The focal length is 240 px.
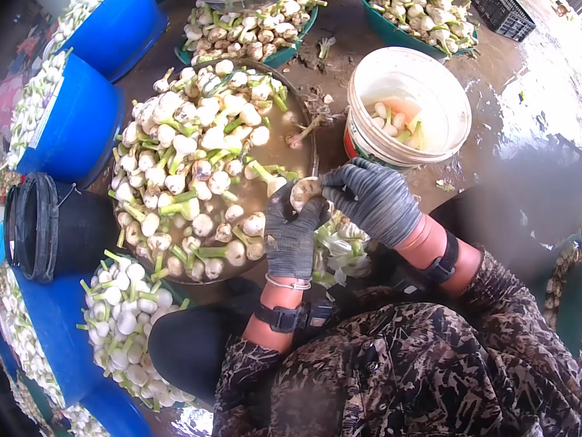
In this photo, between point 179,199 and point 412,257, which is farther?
point 179,199

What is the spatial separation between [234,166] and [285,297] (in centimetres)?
35.4

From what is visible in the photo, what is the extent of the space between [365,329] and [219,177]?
1.407ft

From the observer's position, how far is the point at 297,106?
0.550m

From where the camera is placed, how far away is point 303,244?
1.006 ft

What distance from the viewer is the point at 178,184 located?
1.609 feet

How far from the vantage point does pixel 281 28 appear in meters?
0.590

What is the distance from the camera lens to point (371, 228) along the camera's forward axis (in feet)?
0.893

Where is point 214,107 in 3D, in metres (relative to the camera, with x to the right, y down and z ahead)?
(-0.181, -0.254, 0.490)

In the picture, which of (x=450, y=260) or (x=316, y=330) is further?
(x=316, y=330)

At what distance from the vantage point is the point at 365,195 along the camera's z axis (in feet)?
0.860

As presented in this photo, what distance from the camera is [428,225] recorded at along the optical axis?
265 mm

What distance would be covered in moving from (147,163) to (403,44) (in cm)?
89.7

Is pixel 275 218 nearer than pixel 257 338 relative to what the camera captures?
No

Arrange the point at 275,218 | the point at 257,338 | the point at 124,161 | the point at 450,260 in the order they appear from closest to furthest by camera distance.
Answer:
the point at 450,260 → the point at 257,338 → the point at 275,218 → the point at 124,161

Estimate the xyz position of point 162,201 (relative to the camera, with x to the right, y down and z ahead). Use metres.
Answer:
(-0.303, -0.039, 0.507)

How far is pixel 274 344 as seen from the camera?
0.290 metres

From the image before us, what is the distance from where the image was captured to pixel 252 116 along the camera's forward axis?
0.543 metres

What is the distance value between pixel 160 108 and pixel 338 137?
0.530 meters

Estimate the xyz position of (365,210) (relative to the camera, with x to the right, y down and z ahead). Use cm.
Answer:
(8.5, -1.0, 26.7)

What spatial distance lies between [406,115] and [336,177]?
1.851ft

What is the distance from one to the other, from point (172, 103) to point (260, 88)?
8.61 inches

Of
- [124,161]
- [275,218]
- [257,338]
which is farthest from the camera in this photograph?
[124,161]
